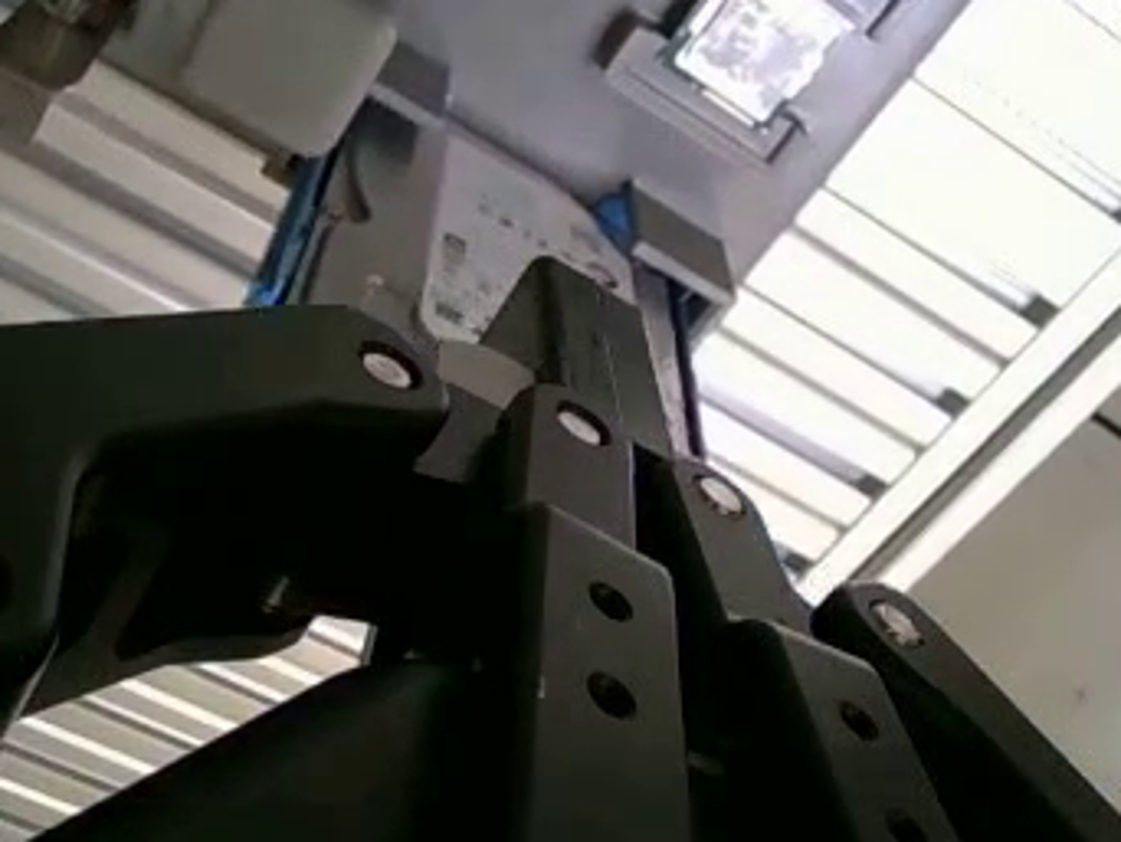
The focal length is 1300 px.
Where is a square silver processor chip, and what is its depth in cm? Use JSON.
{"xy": [762, 31], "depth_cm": 33.5}
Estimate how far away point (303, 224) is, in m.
0.274
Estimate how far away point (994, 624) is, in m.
1.556
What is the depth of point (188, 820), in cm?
6.8
